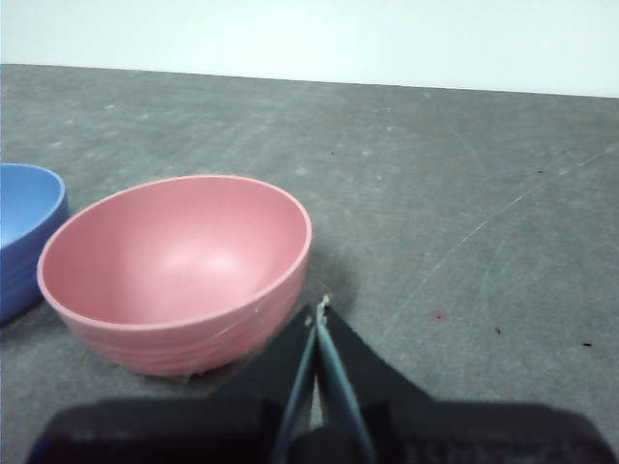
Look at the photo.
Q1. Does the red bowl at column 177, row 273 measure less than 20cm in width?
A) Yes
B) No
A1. A

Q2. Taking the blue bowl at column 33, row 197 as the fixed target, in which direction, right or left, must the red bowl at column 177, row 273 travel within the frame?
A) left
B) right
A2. A

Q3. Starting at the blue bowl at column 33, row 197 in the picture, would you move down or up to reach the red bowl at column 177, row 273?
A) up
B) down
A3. B

